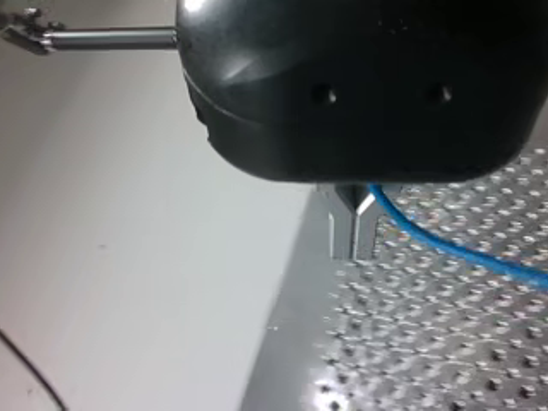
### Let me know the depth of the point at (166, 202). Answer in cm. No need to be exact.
136 cm.

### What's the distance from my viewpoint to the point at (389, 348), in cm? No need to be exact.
37 cm.

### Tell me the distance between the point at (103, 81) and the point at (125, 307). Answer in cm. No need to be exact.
86 cm.

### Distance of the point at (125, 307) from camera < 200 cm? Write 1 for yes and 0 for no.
1

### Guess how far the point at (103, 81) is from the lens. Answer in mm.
1771 mm.

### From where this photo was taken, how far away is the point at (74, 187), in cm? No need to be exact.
155 cm.

